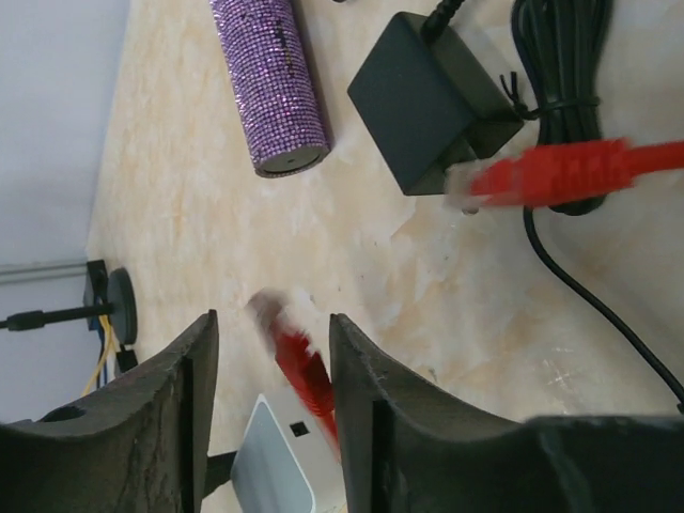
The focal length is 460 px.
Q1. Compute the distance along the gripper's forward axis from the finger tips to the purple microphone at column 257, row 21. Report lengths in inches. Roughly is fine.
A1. 6

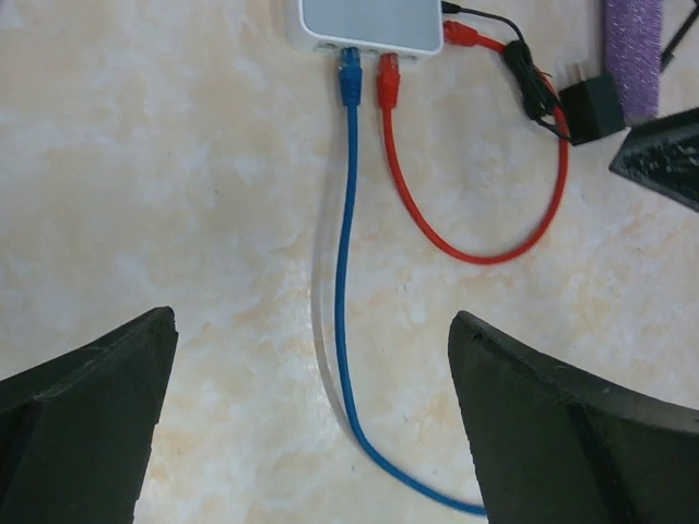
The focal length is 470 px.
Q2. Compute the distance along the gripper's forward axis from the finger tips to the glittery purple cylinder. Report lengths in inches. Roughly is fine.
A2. 10

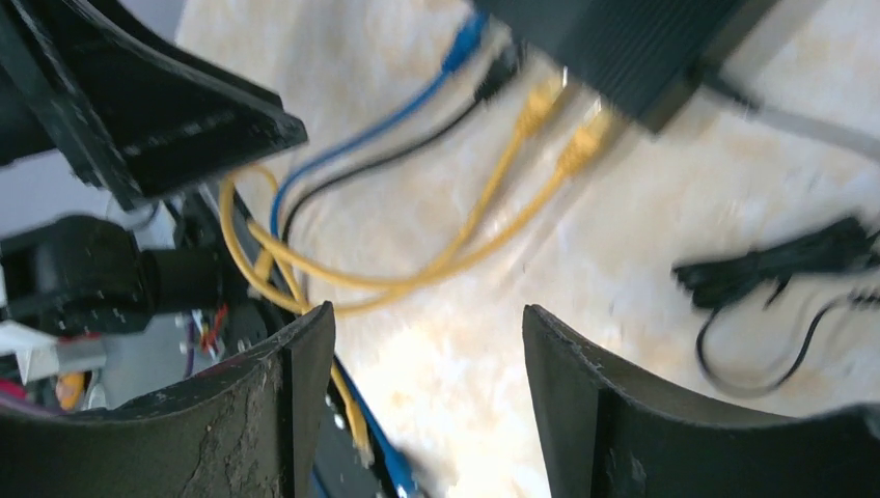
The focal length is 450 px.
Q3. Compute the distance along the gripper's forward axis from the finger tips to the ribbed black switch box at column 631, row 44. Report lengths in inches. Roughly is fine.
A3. 4

